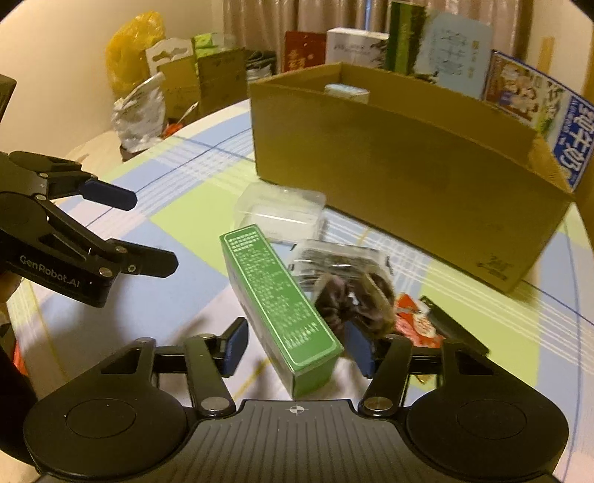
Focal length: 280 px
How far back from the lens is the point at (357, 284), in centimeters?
Maybe 17.9 centimeters.
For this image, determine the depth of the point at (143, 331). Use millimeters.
199 millimeters from the camera.
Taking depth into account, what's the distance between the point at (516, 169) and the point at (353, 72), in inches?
12.7 inches or so.
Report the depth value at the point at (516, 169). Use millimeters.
I'd estimate 157 millimeters.
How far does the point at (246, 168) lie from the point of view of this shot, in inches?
14.7 inches, roughly.
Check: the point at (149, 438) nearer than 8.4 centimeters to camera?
yes
